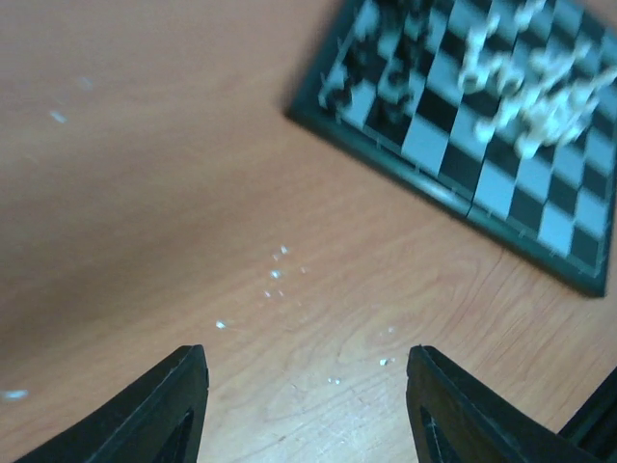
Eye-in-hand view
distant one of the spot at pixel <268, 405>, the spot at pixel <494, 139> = spot at pixel <494, 139>
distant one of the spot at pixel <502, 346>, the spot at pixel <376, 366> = spot at pixel <502, 346>
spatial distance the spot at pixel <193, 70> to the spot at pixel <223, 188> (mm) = 77
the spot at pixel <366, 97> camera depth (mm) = 252
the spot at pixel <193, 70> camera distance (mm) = 230
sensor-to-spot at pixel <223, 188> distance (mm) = 221
